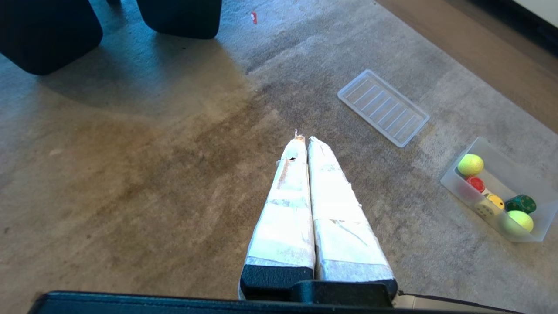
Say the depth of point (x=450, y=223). Approximately 79.0 cm
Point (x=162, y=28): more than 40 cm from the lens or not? Yes
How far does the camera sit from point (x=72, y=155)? Approximately 74.0 cm
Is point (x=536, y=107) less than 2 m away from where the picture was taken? Yes
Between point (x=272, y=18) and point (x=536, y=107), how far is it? Approximately 105.7 cm
